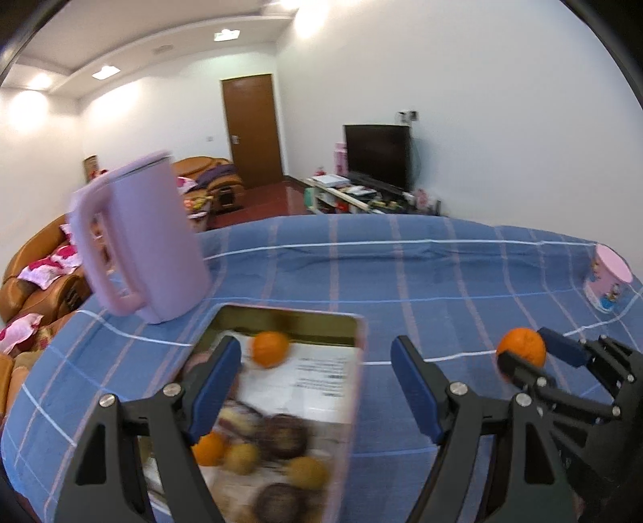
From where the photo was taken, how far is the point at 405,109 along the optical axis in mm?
1303

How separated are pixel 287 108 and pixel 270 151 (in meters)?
0.86

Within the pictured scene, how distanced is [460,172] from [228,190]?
260.3 centimetres

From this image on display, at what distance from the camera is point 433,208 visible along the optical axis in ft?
4.05

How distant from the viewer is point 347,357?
0.22 metres

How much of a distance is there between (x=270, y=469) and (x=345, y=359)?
0.12 m

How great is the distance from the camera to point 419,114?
1220 mm

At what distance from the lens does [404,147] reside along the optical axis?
4.242ft

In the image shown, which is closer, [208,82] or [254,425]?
[254,425]

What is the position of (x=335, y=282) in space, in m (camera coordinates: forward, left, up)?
(0.322, -0.027, -0.009)

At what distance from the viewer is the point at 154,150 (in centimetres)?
291.3

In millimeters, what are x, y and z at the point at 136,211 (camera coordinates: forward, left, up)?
(217, 201, 72)

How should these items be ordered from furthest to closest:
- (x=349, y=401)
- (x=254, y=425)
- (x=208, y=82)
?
(x=208, y=82), (x=349, y=401), (x=254, y=425)

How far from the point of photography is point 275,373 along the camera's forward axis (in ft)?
0.71

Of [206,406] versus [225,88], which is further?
[225,88]

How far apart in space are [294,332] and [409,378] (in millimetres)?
165

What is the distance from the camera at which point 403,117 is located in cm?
132.2
